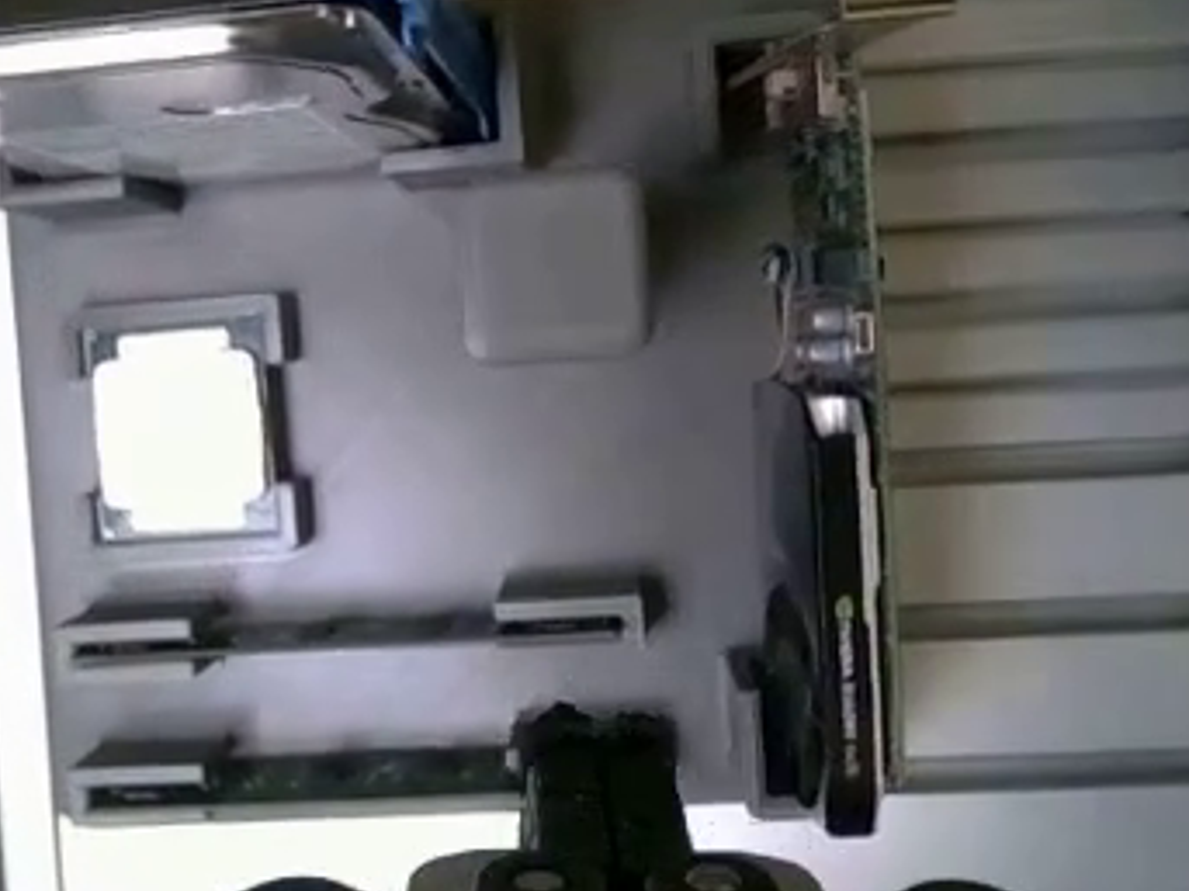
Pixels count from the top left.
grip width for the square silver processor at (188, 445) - 2 inches.
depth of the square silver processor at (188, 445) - 13 inches.
